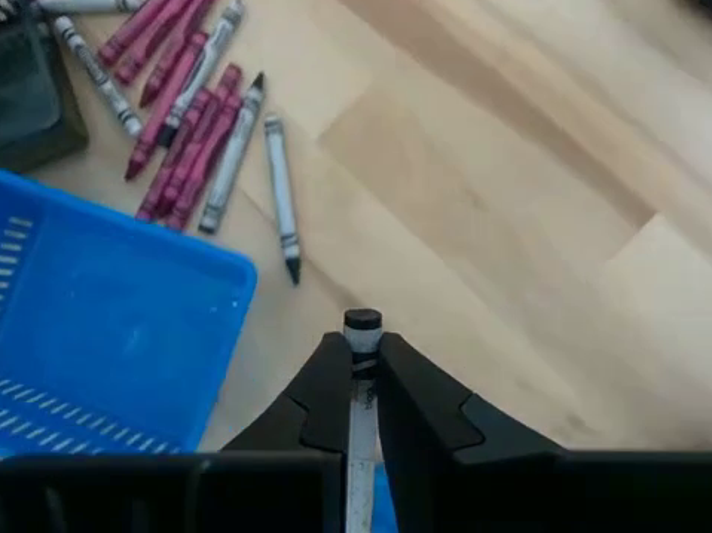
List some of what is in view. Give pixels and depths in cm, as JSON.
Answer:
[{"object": "single grey crayon", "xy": [281, 195], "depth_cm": 24.9}]

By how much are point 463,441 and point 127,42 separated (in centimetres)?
28.5

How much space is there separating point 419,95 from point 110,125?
171 mm

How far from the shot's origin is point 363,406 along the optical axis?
0.347ft

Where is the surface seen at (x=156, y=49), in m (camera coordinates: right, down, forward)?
(-0.113, -0.122, 0.264)

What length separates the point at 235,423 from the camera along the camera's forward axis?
243 mm

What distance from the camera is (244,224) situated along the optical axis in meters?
0.253

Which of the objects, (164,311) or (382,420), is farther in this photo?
(164,311)

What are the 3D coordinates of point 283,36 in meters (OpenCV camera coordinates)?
(-0.040, -0.127, 0.263)

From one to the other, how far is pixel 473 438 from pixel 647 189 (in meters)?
0.237

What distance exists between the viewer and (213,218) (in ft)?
0.814

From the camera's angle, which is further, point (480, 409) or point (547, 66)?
point (547, 66)

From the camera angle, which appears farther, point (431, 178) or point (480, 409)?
point (431, 178)

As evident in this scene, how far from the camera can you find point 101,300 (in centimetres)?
24.9

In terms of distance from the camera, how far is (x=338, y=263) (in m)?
0.250

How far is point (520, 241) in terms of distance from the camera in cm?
25.0

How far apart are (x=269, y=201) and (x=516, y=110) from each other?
137 millimetres

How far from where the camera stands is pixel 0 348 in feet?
0.807
